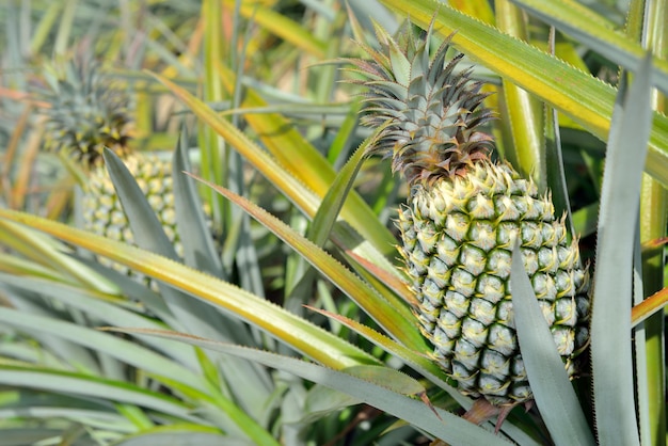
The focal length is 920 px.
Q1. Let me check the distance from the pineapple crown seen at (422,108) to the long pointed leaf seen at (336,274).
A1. Straight line: 152 mm.

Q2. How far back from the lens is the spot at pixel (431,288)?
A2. Close to 660 mm.

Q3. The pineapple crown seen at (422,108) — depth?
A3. It's 641 mm away.

